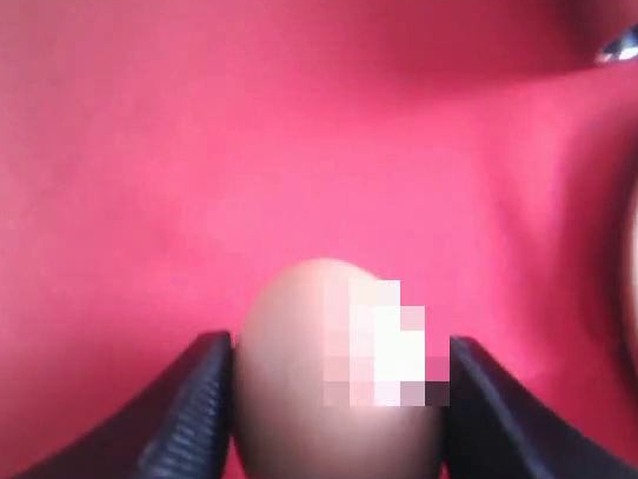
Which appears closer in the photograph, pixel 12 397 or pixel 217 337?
pixel 217 337

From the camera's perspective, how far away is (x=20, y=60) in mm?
148

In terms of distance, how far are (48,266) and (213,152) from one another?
0.05 meters

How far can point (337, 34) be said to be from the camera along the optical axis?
167mm

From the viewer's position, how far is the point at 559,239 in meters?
0.17

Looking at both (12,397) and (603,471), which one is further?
(12,397)

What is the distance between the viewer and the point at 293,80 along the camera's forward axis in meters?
0.16

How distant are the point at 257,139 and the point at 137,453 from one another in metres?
0.10

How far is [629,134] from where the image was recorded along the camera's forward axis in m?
0.18

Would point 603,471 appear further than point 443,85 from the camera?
No

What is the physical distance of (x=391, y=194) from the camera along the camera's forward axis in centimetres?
16.4

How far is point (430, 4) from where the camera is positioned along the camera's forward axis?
6.86 inches

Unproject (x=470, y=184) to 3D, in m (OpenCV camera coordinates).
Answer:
(0.045, -0.016, 0.169)

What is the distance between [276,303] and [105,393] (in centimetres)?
6.1

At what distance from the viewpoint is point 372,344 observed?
0.325 ft

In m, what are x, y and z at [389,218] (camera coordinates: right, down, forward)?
(0.020, -0.006, 0.163)

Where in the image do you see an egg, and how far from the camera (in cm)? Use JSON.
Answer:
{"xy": [317, 438], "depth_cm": 9.4}

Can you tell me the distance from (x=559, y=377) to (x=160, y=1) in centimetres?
15.3
